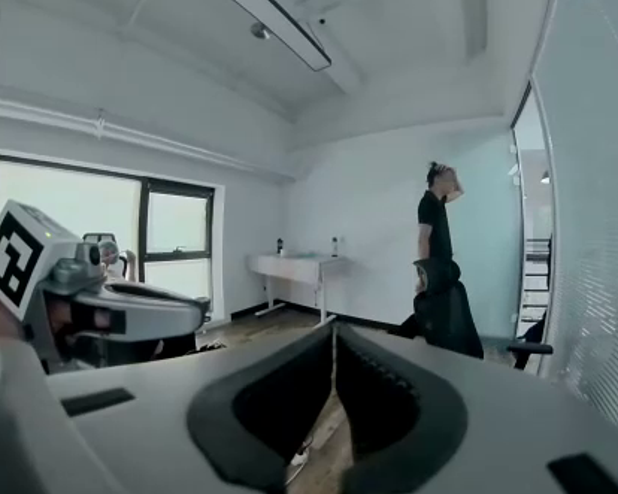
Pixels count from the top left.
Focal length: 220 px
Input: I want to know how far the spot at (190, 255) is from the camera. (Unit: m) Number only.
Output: 2.894
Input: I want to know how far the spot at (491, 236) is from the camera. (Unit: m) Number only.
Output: 1.856
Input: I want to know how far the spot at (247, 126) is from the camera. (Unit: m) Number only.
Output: 2.818
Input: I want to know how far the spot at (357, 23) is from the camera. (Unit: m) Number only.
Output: 1.695
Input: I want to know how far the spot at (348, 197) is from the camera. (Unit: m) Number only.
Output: 2.878
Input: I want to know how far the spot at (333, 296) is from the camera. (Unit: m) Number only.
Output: 3.124
